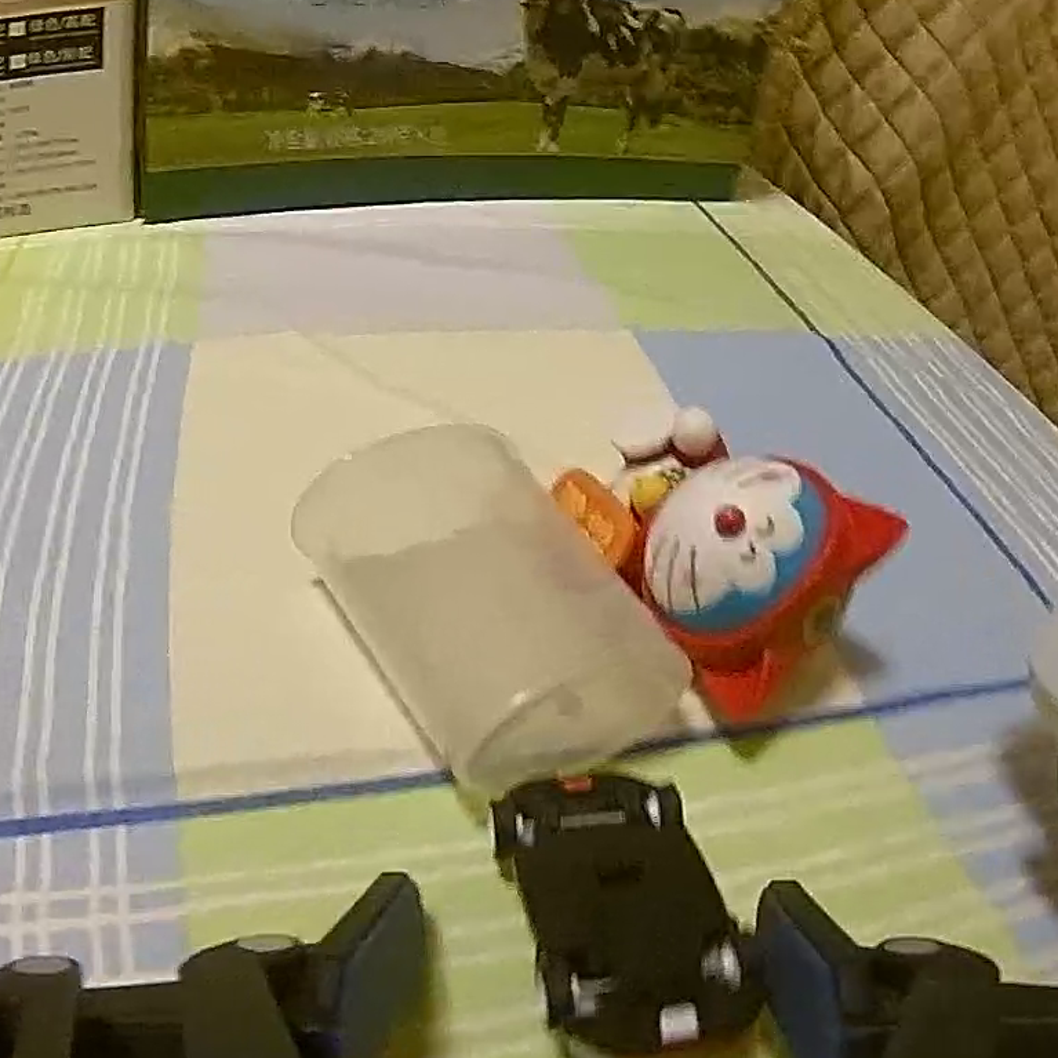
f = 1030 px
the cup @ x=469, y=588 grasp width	50 mm
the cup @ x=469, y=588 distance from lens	200 mm
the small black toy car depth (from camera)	142 mm
